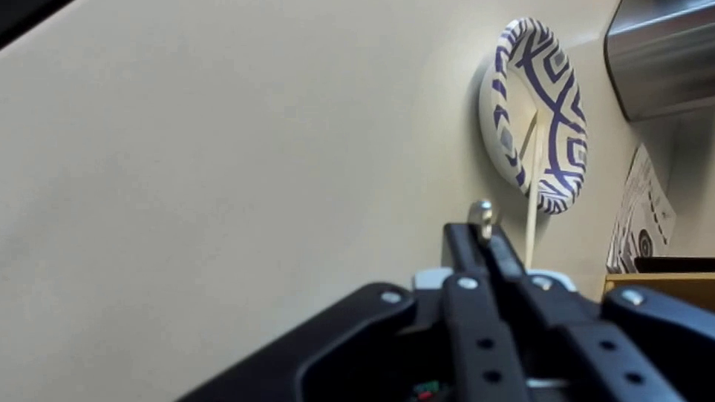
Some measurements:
distance camera point x=568, y=105
A rough figure will do.

about 459 mm

distance camera point x=684, y=4
A rough figure will do.

about 587 mm

distance camera point x=443, y=110
A rough figure will do.

about 372 mm

